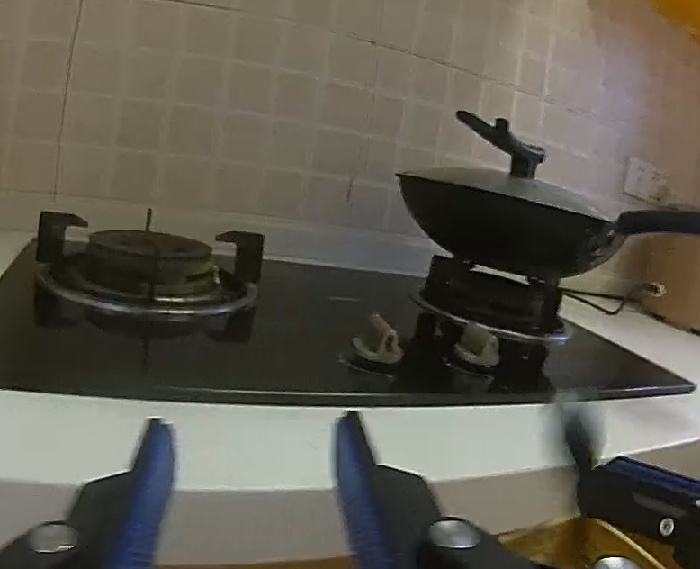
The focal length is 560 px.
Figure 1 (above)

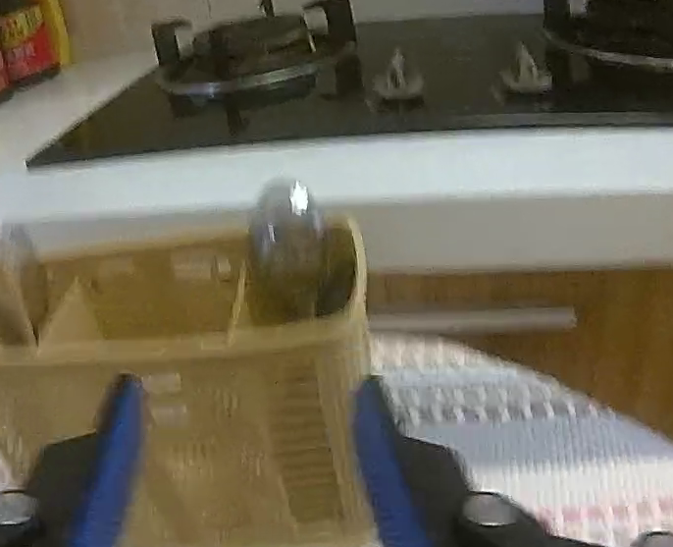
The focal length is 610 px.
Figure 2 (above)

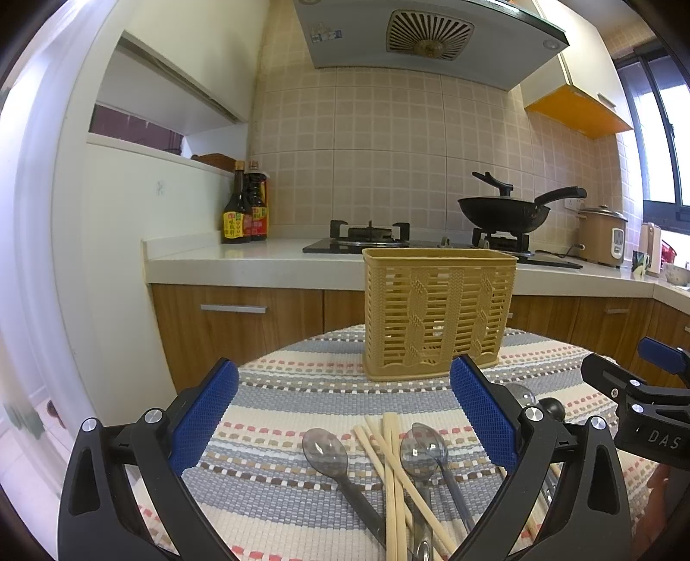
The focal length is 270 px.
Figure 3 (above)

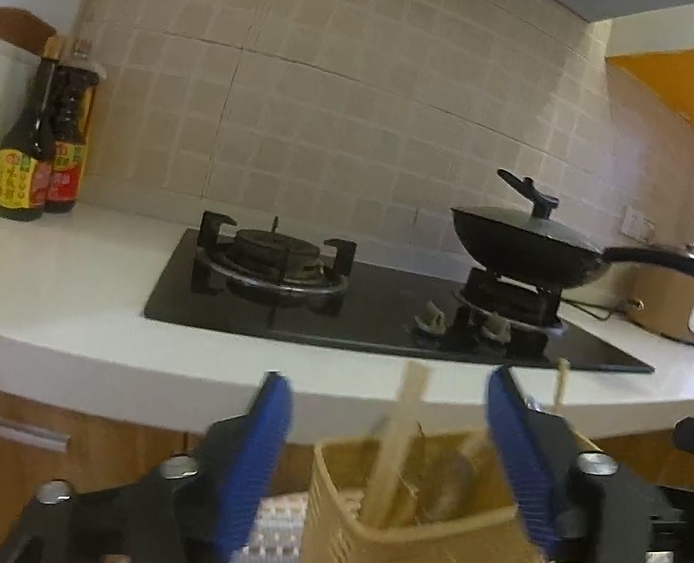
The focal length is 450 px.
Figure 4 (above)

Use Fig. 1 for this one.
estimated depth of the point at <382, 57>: 84 cm.
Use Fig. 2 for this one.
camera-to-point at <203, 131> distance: 46 cm.
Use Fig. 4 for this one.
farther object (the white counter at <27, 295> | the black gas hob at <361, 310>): The black gas hob.
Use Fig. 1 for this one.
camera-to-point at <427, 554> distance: 8 cm.
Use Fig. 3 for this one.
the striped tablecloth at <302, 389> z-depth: 28 cm.
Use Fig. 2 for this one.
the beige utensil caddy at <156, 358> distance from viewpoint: 20 cm.
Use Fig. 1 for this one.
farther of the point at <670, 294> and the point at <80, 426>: The point at <670, 294>.
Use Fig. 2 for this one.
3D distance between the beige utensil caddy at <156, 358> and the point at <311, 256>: 8 cm.
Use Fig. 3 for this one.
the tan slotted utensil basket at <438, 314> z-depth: 28 cm.
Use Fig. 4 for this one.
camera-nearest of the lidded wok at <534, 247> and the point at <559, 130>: The lidded wok at <534, 247>.
